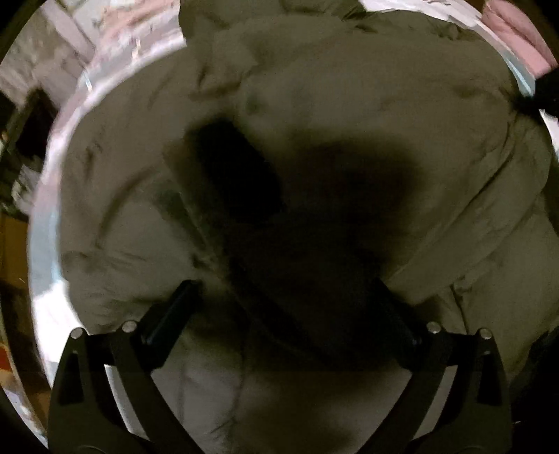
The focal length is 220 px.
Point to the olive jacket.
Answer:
[349, 122]

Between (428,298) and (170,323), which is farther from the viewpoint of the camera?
(428,298)

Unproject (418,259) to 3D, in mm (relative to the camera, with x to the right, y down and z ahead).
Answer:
(83, 22, 108)

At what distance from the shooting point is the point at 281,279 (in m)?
0.11

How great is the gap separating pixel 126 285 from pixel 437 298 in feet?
0.71

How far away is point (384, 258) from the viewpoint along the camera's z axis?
0.11 meters

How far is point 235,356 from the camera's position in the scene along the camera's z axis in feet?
0.35

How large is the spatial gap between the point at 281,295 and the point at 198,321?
5.5 cm

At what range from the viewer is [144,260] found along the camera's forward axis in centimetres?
12.5

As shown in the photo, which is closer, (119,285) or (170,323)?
(170,323)

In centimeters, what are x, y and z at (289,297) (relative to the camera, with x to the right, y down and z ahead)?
(0.5, 3.9, 10.9)

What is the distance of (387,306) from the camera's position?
8.6 cm

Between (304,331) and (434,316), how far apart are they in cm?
8.4

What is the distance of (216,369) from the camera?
0.348 ft

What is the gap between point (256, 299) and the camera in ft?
0.36

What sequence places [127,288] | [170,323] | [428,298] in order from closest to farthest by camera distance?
[170,323]
[428,298]
[127,288]

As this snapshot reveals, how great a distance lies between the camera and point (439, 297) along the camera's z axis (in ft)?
0.33

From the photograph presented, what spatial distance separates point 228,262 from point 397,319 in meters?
0.09
